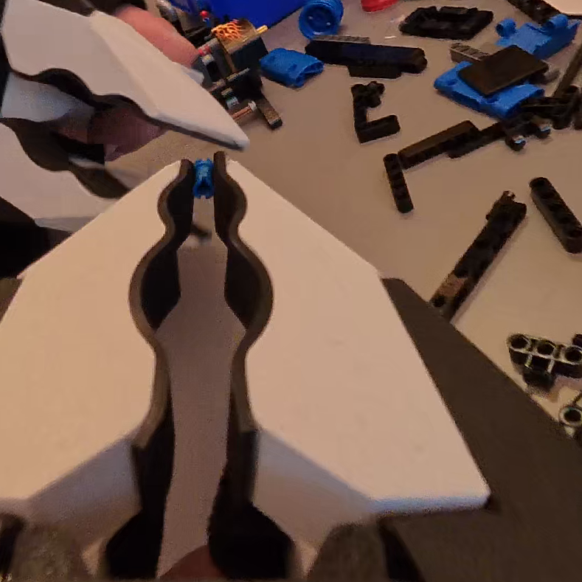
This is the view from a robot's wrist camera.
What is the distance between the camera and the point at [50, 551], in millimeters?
about 58 millimeters
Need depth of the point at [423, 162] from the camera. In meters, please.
about 0.31 meters
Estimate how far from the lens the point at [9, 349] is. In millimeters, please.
about 78 millimeters
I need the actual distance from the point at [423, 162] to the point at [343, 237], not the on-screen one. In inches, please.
about 2 inches
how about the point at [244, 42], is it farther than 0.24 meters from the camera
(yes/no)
yes
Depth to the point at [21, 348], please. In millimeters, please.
about 78 millimeters
